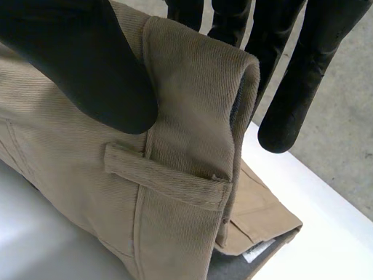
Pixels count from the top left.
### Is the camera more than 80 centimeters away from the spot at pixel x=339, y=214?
no

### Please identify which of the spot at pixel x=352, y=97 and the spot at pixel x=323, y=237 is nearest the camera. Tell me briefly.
The spot at pixel x=323, y=237.

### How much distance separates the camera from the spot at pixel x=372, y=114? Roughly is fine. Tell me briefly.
Maybe 59 centimeters.

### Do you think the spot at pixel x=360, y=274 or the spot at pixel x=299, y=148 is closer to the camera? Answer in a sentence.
That would be the spot at pixel x=360, y=274.

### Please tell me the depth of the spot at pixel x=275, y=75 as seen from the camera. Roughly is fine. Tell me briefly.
Roughly 66 centimeters.

